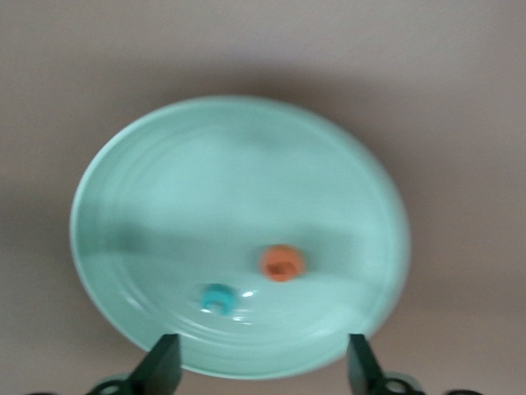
Work out where to send the fingers, relative to themselves, to reach the green plate at (211, 181). Use inches.
=> Shift 1.4in left, 3.1in up and 1.9in forward.
